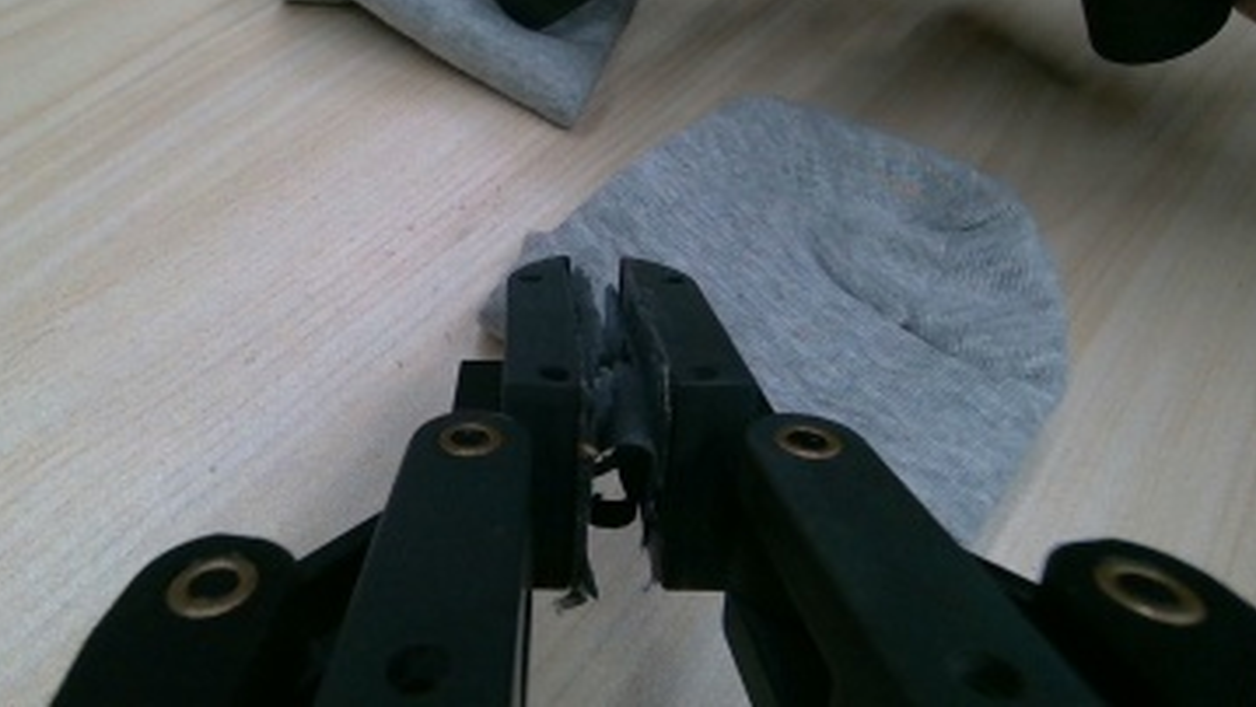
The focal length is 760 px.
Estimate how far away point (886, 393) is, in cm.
11.9
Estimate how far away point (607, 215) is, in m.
0.129
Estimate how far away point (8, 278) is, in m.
0.134
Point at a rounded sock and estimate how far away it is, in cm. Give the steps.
Pixel: (841, 250)
Opposite edges: (645, 158), (1056, 406)
Size in the image = √((1056 - 645)² + (406 - 158)²) = 480 px
Actual size ≈ 8.8 cm
Distance = focal length × actual size / size in the image = 760 × 8.8 / 480 = 13.9 cm
